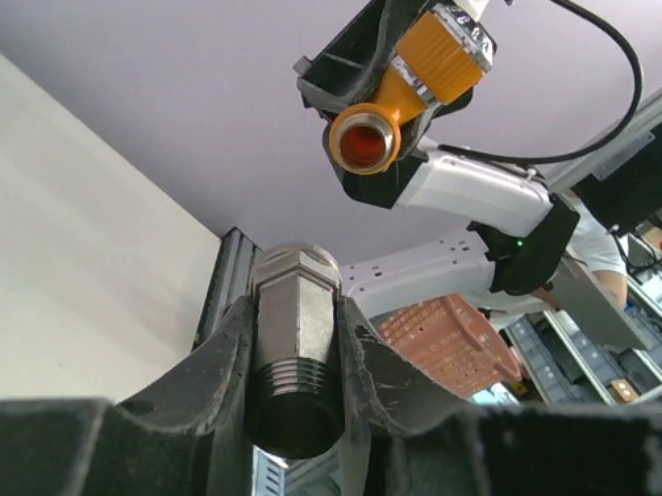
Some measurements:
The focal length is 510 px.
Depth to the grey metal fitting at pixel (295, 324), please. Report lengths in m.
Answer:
Around 0.114 metres
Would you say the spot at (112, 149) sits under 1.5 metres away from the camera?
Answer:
Yes
